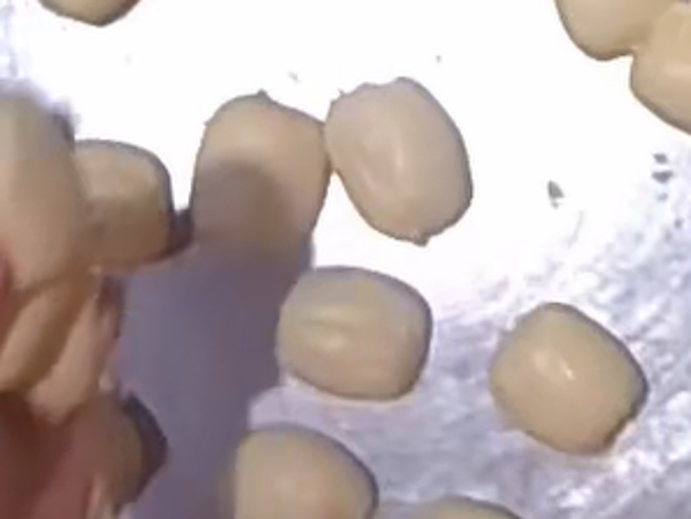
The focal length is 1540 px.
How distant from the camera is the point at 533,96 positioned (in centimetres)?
60.7

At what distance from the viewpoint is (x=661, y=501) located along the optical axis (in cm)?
61.2

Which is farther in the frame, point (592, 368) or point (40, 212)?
point (592, 368)

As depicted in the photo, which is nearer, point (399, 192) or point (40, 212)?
point (40, 212)

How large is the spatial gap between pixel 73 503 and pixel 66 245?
3.67 inches

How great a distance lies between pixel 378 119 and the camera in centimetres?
60.5

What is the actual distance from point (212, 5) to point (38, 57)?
0.07 metres

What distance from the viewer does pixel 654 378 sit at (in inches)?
24.04

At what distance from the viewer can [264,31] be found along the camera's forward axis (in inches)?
24.74

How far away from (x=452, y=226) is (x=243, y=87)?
0.335 feet

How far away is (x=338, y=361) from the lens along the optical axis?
601 mm

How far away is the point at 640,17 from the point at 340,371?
17.9cm

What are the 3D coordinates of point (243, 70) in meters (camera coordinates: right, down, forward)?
(-0.041, -0.076, 0.630)

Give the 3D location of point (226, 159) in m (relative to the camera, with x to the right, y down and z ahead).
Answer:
(-0.046, -0.039, 0.609)

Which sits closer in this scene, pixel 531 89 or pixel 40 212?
pixel 40 212

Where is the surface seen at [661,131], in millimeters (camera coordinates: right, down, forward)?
(124, -50, 601)

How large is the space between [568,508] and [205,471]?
0.15m

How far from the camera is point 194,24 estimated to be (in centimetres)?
63.0

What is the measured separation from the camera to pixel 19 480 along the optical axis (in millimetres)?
454

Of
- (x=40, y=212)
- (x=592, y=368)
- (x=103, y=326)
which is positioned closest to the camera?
(x=40, y=212)

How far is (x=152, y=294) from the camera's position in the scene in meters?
0.62

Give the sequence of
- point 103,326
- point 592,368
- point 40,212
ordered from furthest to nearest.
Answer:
point 592,368, point 103,326, point 40,212

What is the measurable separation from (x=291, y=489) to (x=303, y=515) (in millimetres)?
11
